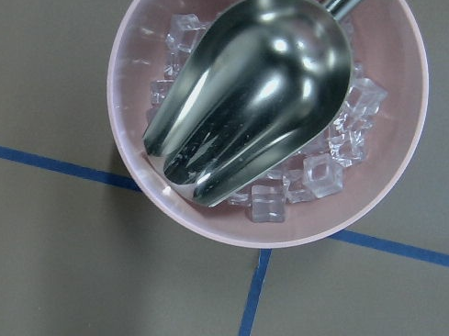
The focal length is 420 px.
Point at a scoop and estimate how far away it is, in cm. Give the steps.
Location: (253, 84)
Edges: (202, 38), (328, 122)
Apparent size = √((328 - 202)² + (122 - 38)²) = 151 px
Real size ≈ 9.6 cm
Depth = focal length × real size / apparent size = 420 × 9.6 / 151 = 26.7 cm
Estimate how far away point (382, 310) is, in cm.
36.4
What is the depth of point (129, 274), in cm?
36.9
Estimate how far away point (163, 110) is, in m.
0.287
